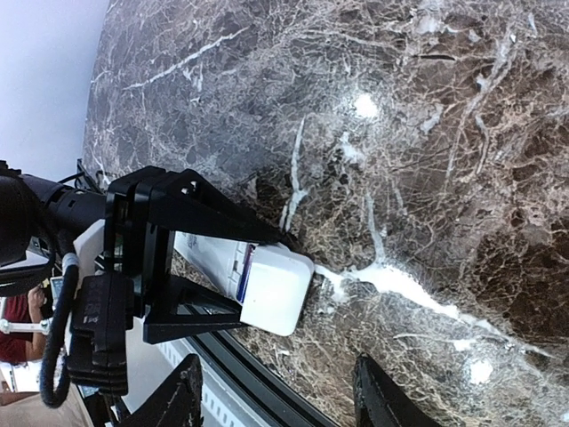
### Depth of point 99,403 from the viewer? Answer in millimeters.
771mm

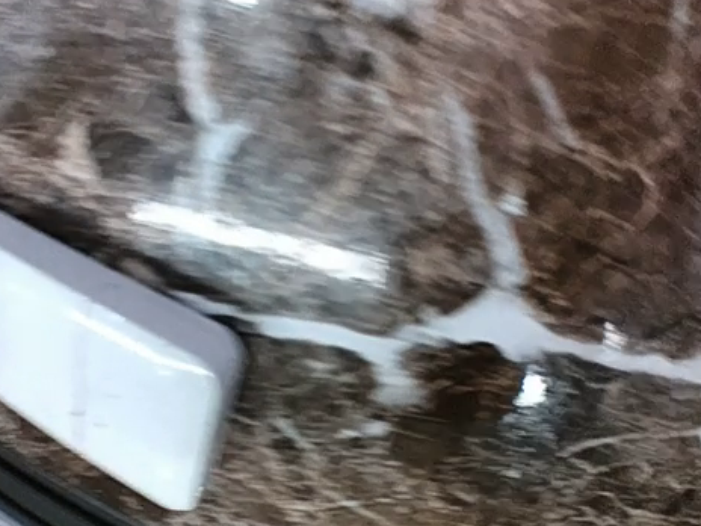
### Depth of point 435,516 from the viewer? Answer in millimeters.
117mm

